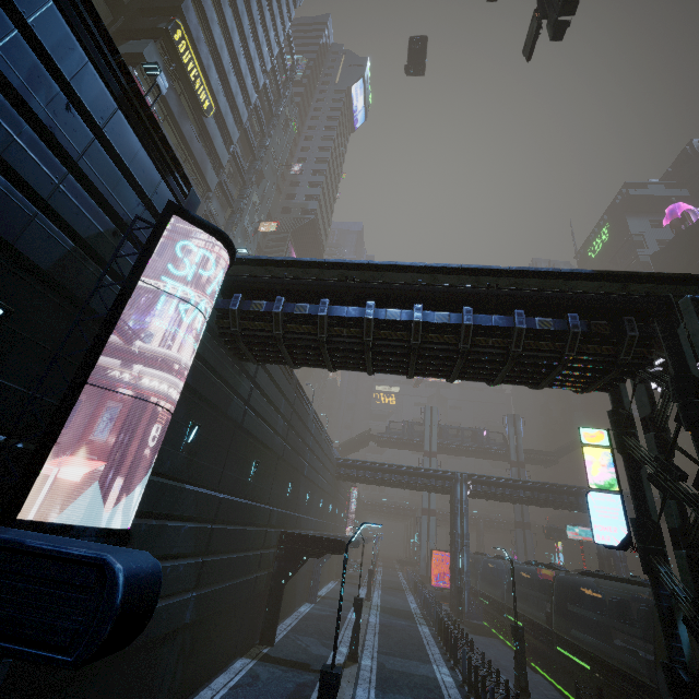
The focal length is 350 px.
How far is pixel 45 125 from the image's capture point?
210 inches

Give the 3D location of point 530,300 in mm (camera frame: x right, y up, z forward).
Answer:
(4869, 1309, 9414)

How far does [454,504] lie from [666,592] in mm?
27698

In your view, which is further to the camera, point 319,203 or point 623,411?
point 319,203

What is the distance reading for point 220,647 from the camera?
1321 cm

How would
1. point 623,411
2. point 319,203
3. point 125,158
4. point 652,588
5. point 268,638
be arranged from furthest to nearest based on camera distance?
1. point 319,203
2. point 268,638
3. point 623,411
4. point 652,588
5. point 125,158

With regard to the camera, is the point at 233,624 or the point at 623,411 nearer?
the point at 623,411

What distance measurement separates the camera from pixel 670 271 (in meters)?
59.1

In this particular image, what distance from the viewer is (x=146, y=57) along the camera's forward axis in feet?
64.5

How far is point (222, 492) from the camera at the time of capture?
12.9 m

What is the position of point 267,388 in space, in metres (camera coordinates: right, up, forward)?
(-3.63, -1.71, 15.41)

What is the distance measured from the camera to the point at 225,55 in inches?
1085

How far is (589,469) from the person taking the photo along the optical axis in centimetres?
1003

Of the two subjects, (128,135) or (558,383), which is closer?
(128,135)

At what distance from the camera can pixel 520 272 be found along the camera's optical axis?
9391 mm

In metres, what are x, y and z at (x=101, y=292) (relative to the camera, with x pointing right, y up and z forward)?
(-4.66, 1.08, 6.55)

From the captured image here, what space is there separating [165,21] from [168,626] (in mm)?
30329

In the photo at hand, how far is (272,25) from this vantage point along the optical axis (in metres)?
36.4

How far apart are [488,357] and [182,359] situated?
8.27 meters

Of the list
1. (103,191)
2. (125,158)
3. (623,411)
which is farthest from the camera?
(623,411)

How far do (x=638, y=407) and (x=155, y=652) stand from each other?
50.9ft

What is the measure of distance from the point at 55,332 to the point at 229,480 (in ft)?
28.5

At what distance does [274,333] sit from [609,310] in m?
9.16
